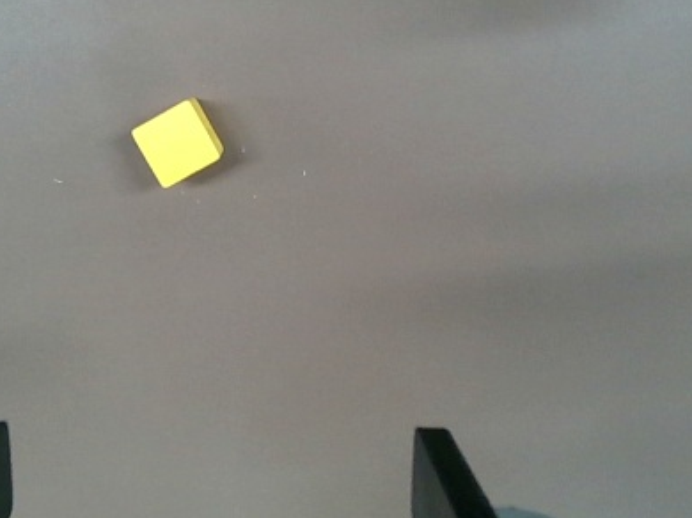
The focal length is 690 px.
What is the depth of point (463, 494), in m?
0.119
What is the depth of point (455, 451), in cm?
13.3
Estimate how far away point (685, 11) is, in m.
0.533
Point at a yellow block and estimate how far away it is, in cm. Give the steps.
Pixel: (178, 142)
Edge pixels: (146, 160), (210, 125)
Apparent size = sqrt((210 - 146)^2 + (160 - 125)^2) = 73 px
True size ≈ 5.3 cm
Depth = focal length * true size / apparent size = 690 * 5.3 / 73 = 50.1 cm
